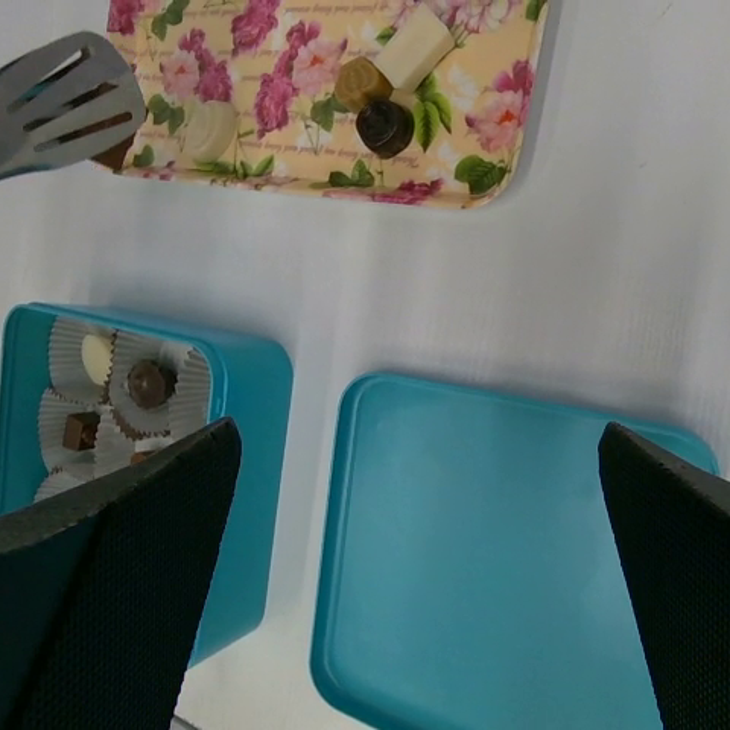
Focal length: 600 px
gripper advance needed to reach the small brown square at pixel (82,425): 14.0 centimeters
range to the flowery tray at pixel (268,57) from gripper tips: 28.6 centimeters
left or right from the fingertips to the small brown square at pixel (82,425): left
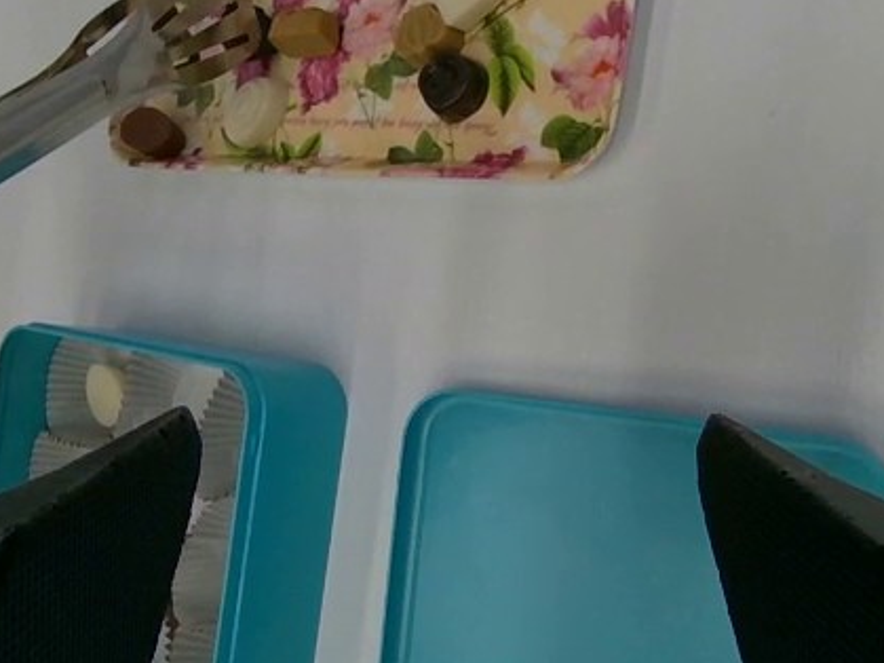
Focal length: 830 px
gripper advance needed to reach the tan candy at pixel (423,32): 23.1 centimeters
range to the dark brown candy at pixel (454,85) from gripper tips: 21.8 centimeters
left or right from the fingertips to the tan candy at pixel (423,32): left
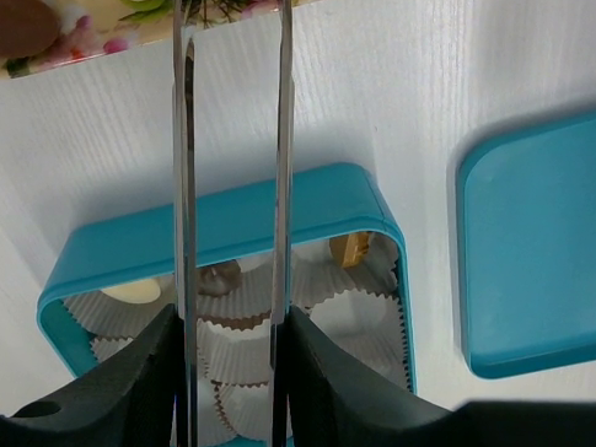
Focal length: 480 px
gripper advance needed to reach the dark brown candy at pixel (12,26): 11.5 centimeters
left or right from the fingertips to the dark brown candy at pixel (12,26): left
